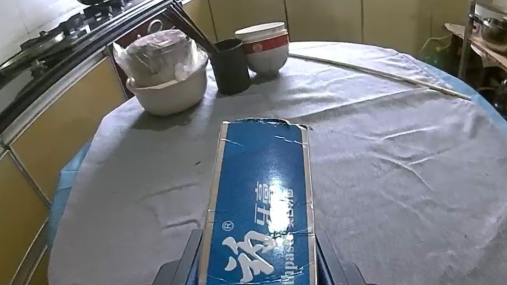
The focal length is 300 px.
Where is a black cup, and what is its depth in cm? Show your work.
Pixel: (230, 67)
Endpoints: (213, 71), (246, 62)
Apparent size = √((246 - 213)² + (71 - 62)²) = 34 px
Actual size ≈ 7.1 cm
Depth = focal length · actual size / apparent size = 300 · 7.1 / 34 = 62.6 cm
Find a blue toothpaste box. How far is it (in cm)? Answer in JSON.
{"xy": [257, 284], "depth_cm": 8.8}
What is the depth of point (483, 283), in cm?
23.0
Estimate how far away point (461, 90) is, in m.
0.51
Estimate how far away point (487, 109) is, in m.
0.45
